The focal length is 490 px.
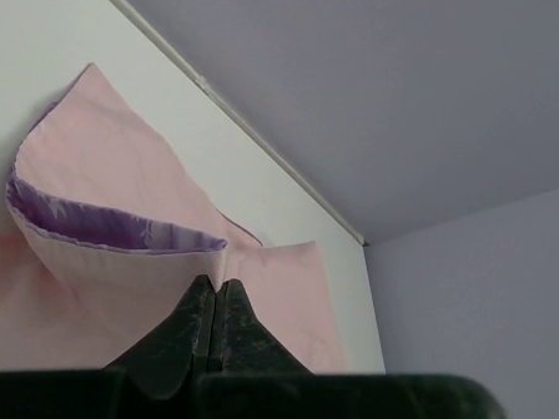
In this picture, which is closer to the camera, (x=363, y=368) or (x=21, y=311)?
(x=21, y=311)

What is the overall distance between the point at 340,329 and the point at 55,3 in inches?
22.24

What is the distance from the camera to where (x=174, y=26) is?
0.568m

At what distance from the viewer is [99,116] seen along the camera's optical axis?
0.418m

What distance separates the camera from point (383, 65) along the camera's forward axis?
0.646m

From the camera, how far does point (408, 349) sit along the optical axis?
909mm

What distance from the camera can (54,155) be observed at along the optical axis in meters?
0.354

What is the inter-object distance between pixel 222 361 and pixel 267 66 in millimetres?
584

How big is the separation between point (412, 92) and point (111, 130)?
0.431m

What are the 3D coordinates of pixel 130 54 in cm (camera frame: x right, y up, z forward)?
(-15.3, 15.9, 49.8)

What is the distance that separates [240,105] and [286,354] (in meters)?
0.617

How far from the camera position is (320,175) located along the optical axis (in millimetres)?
825

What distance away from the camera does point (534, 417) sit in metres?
0.765

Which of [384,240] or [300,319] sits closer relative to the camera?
[300,319]

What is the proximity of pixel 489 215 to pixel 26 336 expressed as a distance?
0.867 metres

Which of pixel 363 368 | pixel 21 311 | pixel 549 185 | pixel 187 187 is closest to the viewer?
pixel 21 311

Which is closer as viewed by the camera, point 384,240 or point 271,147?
point 271,147

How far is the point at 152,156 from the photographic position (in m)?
0.468

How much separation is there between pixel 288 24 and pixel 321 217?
366mm

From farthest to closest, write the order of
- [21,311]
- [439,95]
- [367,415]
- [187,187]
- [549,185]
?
[549,185] > [439,95] > [187,187] > [21,311] > [367,415]

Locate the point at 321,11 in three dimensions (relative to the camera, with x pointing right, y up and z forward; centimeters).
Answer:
(4.7, 22.5, 57.3)

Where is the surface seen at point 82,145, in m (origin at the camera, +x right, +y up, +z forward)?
(-0.159, 0.052, 0.386)

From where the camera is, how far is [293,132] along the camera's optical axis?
73.5 centimetres
